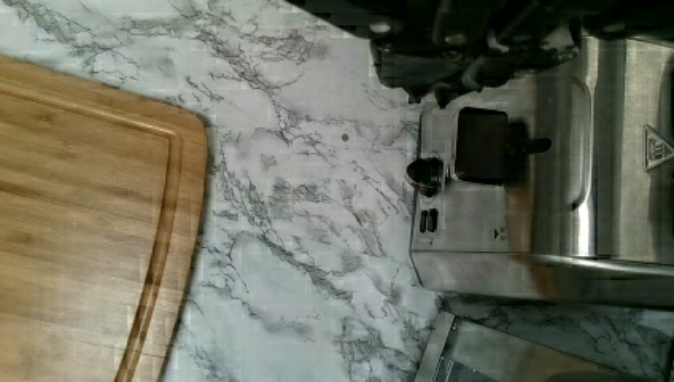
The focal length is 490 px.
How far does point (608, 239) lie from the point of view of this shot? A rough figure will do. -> 9 in
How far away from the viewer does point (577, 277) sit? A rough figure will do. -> 9 in
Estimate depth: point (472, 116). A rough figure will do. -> 10 in
